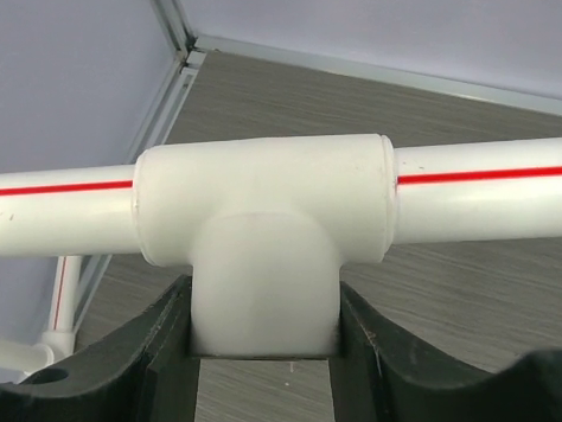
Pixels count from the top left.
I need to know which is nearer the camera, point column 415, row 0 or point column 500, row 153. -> Point column 500, row 153.
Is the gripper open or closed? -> Partly open, around the fitting
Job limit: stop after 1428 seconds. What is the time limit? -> 1428 seconds
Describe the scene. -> A white T-shaped pipe fitting joins two white pipes across the middle of the view, with dark gripper fingers around its lower branch. Behind it is a grey-brown floor with pale panels along the edges. Another white pipe and part of a fitting are visible at the lower left.
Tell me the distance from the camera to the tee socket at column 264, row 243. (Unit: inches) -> ~4.3 inches.
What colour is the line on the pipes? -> Red
